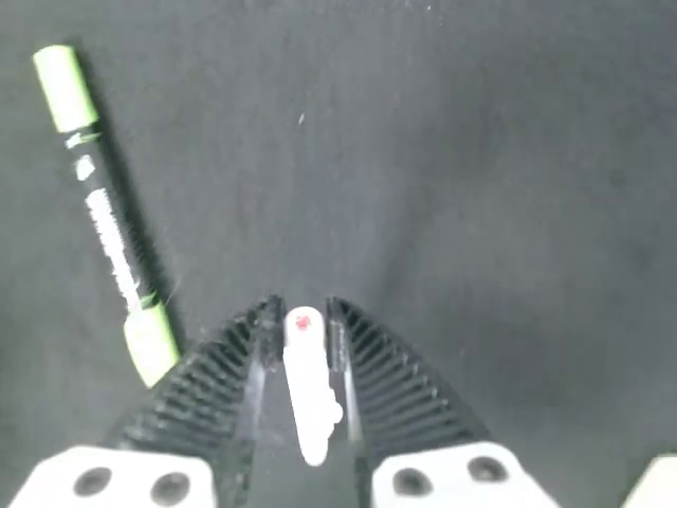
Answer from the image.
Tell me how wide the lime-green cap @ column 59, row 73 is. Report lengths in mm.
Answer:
15 millimeters
